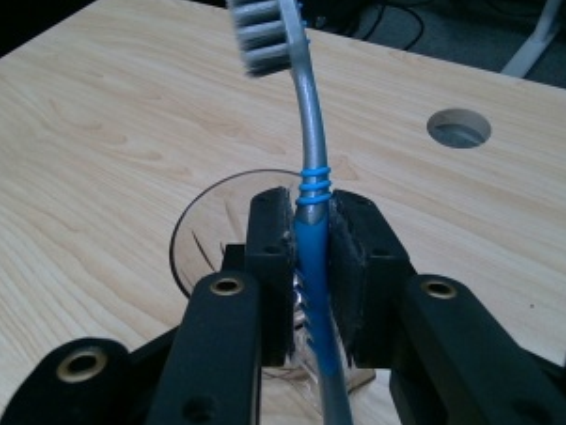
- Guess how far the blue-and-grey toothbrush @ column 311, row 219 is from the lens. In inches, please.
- roughly 3.8 in
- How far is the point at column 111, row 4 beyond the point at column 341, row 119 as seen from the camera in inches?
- roughly 8.5 in
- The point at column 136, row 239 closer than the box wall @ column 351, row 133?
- not in this picture
